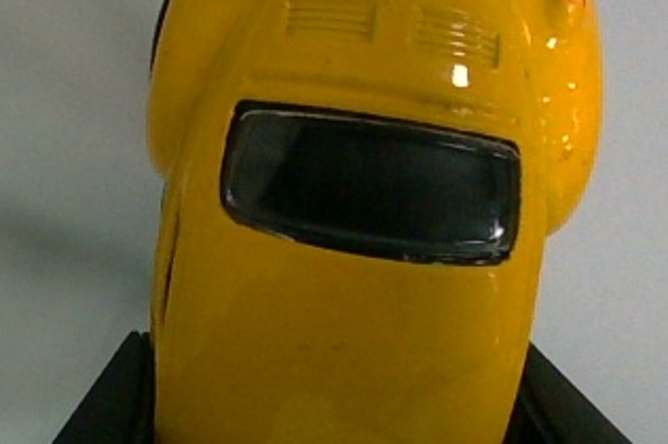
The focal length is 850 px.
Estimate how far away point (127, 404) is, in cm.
7.9
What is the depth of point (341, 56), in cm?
7.4
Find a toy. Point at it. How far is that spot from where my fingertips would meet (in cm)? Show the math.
Where the fingertips would meet: at (303, 338), depth ≈ 10.2 cm
Toy: at (358, 278), depth ≈ 7.3 cm
Forward = object depth − fingertip depth = 7.3 − 10.2 = -2.9 cm
Right of the fingertips ≈ 0.2 cm
Down from the fingertips ≈ -1.1 cm
Straight-line distance = √(forward² + right² + down²) = √((-2.9)² + 0.2² + (-1.1)²) = 3.1 cm
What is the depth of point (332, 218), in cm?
7.3
